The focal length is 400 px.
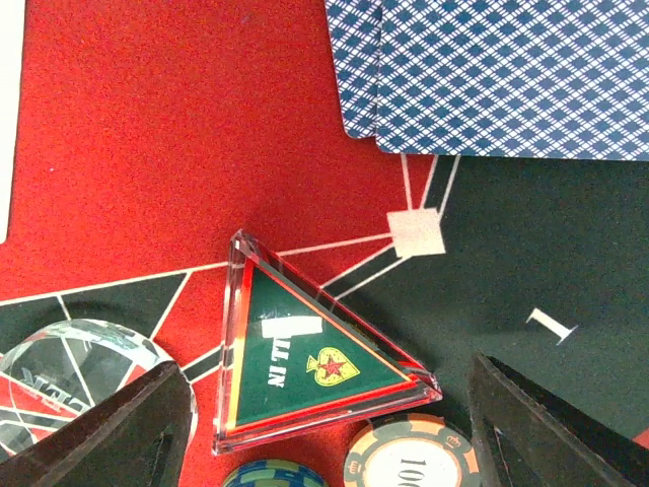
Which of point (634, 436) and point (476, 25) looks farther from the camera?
point (634, 436)

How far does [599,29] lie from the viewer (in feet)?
0.263

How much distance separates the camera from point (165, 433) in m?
0.089

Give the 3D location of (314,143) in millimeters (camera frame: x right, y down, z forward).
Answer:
(-3, -24, 94)

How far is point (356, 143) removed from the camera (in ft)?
0.308

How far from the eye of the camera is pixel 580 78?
83 mm

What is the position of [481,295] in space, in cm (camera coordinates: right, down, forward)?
(4.1, 1.3, 10.5)

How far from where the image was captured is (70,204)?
10.3 cm

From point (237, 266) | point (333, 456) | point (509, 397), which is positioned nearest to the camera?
point (509, 397)

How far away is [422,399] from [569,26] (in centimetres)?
9.6

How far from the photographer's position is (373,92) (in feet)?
0.290

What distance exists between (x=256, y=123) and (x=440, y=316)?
0.226 ft

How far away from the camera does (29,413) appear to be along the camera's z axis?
121mm

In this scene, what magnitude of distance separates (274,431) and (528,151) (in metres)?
0.101

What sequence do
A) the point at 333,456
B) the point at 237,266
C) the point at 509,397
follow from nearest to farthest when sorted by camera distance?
the point at 509,397, the point at 237,266, the point at 333,456

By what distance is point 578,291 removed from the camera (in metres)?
0.103

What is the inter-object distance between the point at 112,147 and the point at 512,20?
0.096 m

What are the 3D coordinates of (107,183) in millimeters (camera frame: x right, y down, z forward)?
(-56, -16, 100)

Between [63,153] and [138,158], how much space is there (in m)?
0.019

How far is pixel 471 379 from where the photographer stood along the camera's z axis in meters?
0.104

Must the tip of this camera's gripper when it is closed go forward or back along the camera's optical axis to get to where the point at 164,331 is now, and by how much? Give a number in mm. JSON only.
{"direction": "forward", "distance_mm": 18}

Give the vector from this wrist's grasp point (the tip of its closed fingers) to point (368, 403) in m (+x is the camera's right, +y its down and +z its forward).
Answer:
(0.012, 0.012, 0.016)

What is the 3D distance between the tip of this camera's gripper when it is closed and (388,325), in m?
0.024

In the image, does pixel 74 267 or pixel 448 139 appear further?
pixel 74 267

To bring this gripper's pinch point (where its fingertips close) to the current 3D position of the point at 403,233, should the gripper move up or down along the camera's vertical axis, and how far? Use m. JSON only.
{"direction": "up", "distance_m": 0.036}

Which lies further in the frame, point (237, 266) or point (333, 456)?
point (333, 456)

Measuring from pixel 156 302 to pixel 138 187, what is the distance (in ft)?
0.108
